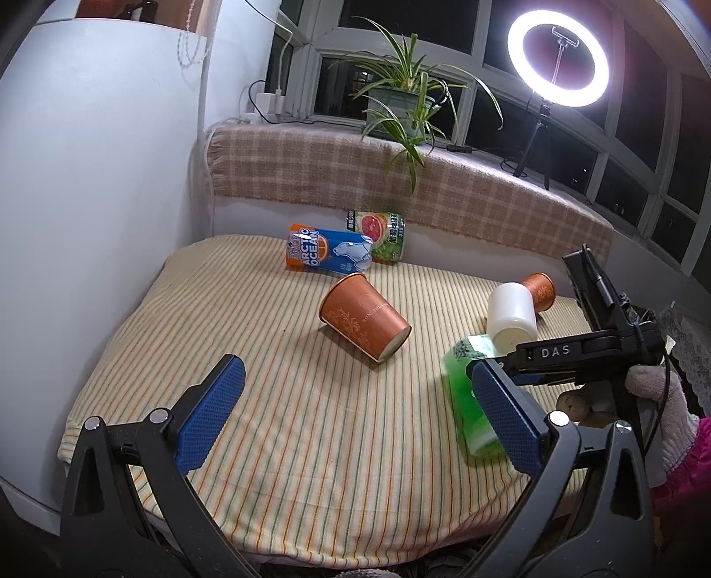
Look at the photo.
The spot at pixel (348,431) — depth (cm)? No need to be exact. around 22 centimeters
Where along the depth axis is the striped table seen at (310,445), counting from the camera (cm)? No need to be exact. around 20 centimeters
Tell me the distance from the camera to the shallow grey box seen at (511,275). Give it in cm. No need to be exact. not in the image
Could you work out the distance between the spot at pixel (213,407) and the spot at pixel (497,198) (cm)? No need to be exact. around 52 centimeters
